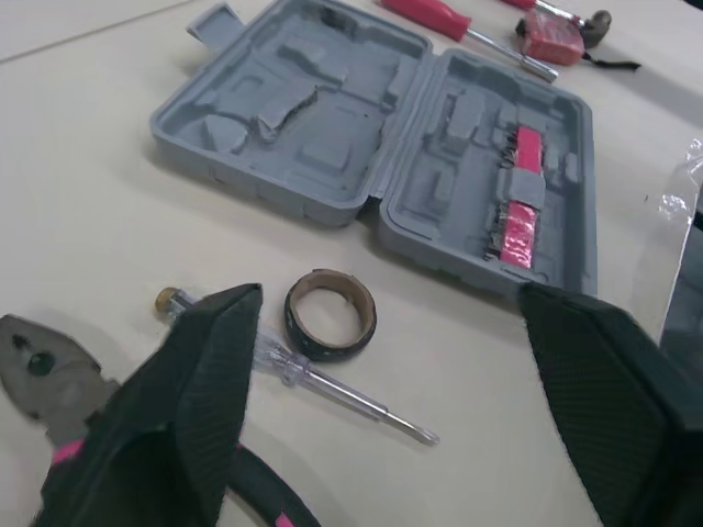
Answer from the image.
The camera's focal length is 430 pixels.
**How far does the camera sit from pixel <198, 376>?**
64 millimetres.

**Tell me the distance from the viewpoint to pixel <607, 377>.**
67 millimetres.

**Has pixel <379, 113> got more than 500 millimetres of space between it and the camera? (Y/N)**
N.

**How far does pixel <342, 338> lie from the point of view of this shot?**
192 millimetres.

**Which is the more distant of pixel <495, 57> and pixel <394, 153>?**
Pixel <495, 57>.

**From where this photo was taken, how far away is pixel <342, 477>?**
160 millimetres.

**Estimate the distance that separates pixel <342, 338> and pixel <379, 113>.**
155 millimetres.

